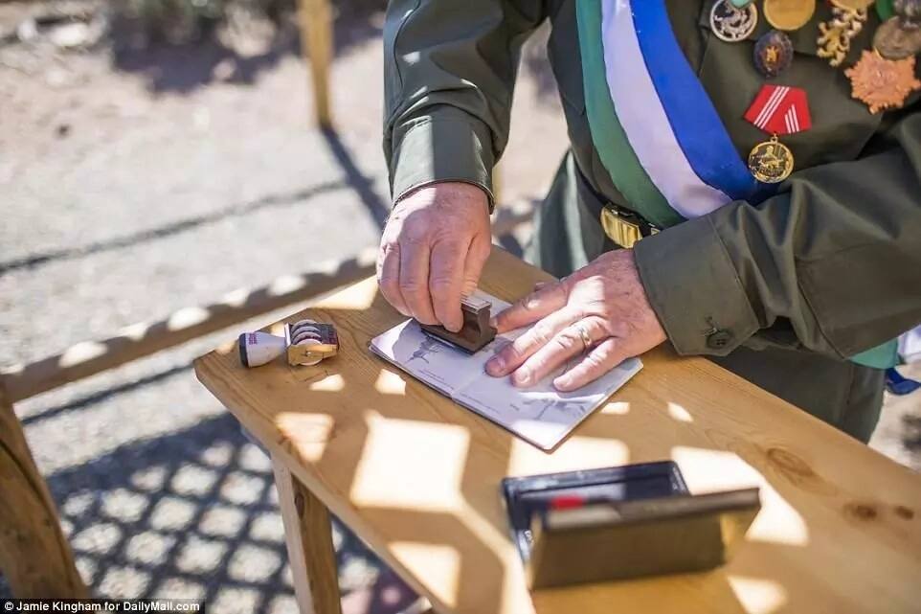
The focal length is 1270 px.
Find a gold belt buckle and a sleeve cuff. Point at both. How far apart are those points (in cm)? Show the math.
Gold belt buckle: pixel (620, 229), depth ≈ 113.5 cm
Sleeve cuff: pixel (695, 289), depth ≈ 101.2 cm
Difference in the image plane ≈ 7.1 cm
Depth difference = 113.5 - 101.2 = 12.3 cm
Total distance = √(difference in the image plane² + depth difference²) = √(7.1² + 12.3²) = 14.2 cm
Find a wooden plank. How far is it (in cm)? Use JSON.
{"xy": [308, 544], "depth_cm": 114.6}
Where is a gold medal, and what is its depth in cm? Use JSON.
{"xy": [882, 80], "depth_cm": 98.9}
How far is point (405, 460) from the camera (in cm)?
95.2
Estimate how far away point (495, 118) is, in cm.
117.8
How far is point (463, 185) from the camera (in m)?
1.099
